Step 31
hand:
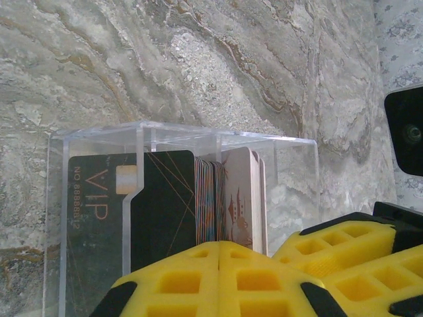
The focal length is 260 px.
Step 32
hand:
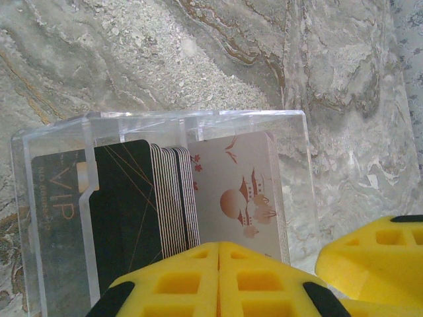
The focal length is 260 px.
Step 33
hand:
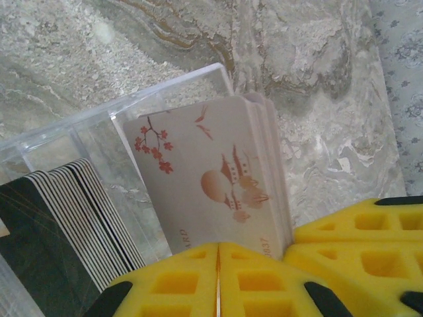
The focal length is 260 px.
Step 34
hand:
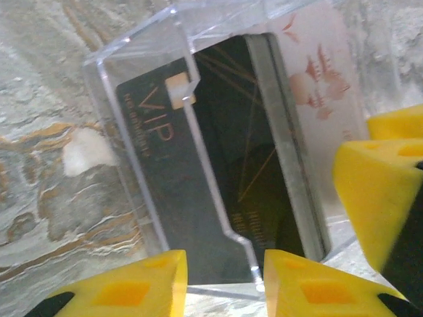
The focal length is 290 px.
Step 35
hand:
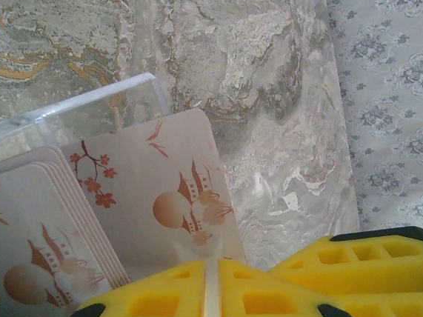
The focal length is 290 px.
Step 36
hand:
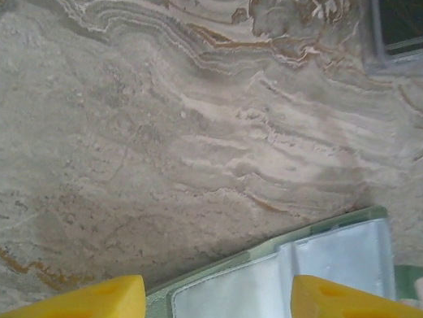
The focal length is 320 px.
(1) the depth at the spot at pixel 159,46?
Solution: 0.133 m
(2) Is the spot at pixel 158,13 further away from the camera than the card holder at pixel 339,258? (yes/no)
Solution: no
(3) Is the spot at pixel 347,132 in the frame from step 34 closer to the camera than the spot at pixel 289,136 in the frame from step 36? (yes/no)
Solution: yes
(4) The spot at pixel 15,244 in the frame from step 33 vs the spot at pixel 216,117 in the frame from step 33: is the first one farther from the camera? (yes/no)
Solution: yes
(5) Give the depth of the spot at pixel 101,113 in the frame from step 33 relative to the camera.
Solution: 0.142 m
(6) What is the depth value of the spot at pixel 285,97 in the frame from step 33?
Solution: 0.256 m
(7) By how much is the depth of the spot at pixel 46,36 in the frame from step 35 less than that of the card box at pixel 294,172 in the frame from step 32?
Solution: 0.105 m
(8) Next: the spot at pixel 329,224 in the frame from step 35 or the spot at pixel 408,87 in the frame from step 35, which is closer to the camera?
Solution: the spot at pixel 329,224 in the frame from step 35
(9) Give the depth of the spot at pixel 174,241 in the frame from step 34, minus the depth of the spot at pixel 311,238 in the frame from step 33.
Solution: 0.029 m
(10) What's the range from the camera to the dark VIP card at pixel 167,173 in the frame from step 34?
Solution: 0.110 m
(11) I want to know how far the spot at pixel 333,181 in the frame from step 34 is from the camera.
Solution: 0.105 m
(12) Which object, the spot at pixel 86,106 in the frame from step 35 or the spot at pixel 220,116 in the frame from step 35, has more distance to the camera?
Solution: the spot at pixel 220,116 in the frame from step 35
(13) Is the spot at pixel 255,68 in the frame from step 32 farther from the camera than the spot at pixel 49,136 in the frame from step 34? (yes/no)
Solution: yes
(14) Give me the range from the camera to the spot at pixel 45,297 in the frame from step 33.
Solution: 0.118 m
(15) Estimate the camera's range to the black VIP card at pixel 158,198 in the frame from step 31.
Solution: 0.096 m
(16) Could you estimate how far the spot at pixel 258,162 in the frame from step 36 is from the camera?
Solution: 0.153 m
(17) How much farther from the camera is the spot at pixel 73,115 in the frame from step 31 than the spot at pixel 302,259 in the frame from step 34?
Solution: 0.038 m
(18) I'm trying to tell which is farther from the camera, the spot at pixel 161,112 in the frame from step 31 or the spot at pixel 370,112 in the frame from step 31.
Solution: the spot at pixel 370,112 in the frame from step 31
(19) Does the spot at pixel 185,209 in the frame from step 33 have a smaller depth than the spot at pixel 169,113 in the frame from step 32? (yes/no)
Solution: yes
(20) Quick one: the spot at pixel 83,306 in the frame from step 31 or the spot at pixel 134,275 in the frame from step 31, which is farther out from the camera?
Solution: the spot at pixel 83,306 in the frame from step 31
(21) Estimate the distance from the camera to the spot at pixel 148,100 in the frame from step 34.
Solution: 0.106 m
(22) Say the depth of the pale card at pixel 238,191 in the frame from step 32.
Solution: 0.106 m
